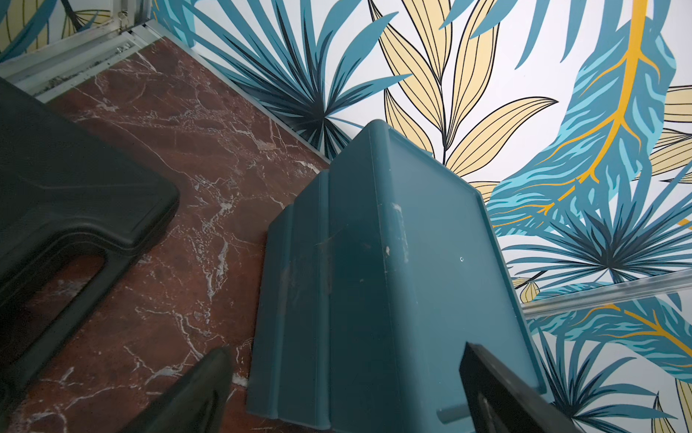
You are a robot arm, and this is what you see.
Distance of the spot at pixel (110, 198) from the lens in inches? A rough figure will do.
Depth: 8 inches.
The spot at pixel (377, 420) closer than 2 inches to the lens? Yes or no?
no
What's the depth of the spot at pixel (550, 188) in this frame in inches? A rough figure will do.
It's roughly 20 inches from the lens.
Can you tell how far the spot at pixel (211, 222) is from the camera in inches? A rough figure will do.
It's roughly 12 inches from the lens.
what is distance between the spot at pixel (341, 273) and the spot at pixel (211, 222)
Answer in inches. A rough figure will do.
Straight line: 8 inches.
